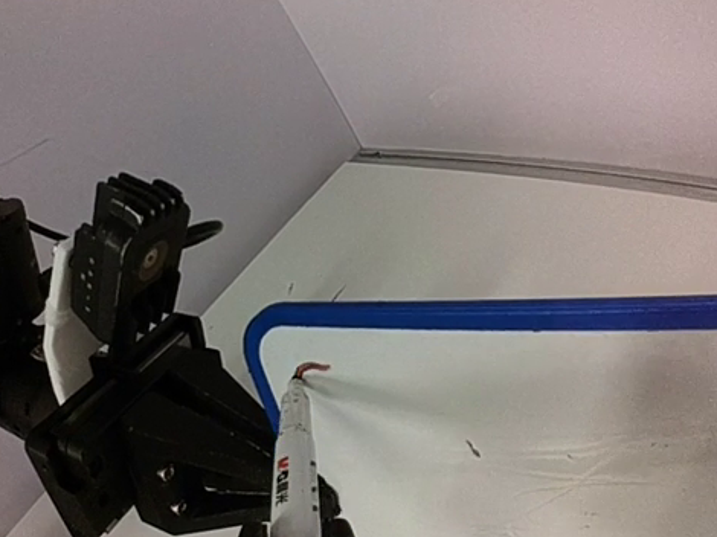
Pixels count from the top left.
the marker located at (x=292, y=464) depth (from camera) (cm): 11.4
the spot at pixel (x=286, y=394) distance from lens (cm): 15.3
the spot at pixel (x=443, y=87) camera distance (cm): 55.0
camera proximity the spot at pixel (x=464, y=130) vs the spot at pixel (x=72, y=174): spot at pixel (x=72, y=174)
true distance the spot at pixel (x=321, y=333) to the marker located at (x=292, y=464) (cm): 4.1
